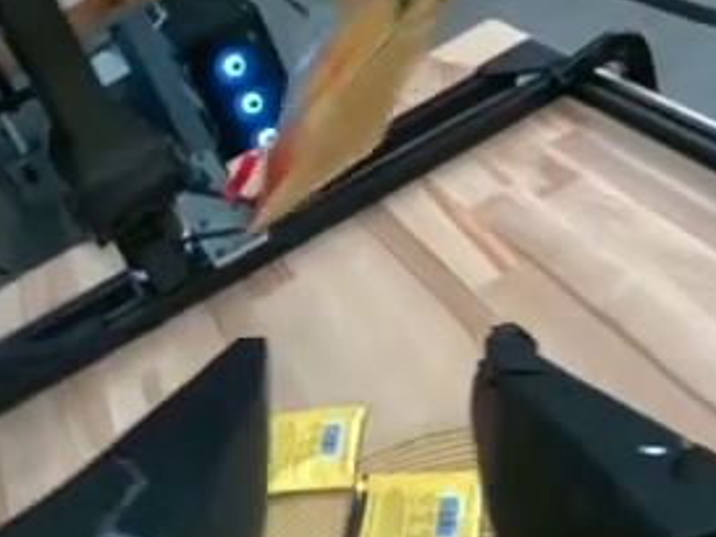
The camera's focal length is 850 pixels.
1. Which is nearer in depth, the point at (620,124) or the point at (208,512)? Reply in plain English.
Measured from the camera, the closer of the point at (620,124) and the point at (208,512) is the point at (208,512).
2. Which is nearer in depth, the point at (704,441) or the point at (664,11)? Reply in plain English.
Measured from the camera, the closer of the point at (704,441) and the point at (664,11) is the point at (704,441).
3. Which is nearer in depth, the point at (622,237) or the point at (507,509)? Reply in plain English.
Measured from the camera, the closer of the point at (622,237) and the point at (507,509) is the point at (507,509).
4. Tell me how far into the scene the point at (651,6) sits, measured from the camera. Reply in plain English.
The depth at the point at (651,6) is 253.9 cm.
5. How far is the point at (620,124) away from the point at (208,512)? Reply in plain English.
Between the point at (620,124) and the point at (208,512), the distance is 65.9 cm.
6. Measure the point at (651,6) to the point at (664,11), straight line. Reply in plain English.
The distance from the point at (651,6) to the point at (664,11) is 5.4 cm.
